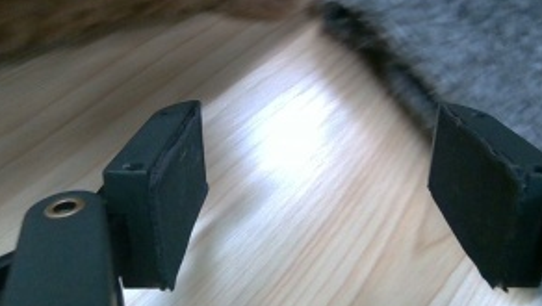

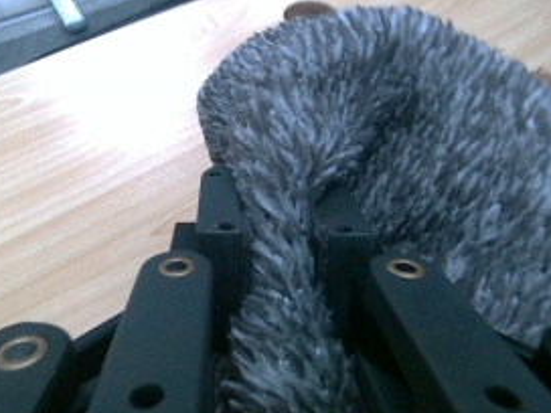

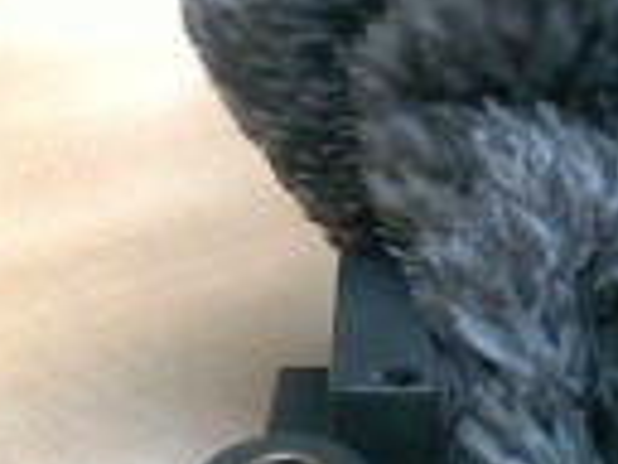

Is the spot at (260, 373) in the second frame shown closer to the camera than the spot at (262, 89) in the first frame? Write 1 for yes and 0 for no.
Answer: 1
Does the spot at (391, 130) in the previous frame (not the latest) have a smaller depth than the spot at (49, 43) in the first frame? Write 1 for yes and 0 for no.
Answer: 1
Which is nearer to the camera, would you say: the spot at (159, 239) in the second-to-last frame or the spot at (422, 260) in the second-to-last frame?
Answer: the spot at (422, 260) in the second-to-last frame
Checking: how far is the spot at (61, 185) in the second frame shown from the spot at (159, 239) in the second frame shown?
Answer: 82 millimetres
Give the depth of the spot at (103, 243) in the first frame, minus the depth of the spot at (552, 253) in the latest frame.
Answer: -25 millimetres
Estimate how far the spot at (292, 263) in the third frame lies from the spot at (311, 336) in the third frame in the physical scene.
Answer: 13 millimetres
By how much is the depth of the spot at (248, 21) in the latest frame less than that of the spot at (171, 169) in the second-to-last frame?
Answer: 185 millimetres
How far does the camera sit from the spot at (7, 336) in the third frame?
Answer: 147 millimetres
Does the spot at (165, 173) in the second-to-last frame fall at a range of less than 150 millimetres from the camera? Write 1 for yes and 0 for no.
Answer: 0
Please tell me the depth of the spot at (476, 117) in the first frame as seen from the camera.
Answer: 95 millimetres
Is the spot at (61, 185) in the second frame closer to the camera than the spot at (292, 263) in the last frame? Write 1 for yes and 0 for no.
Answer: 0
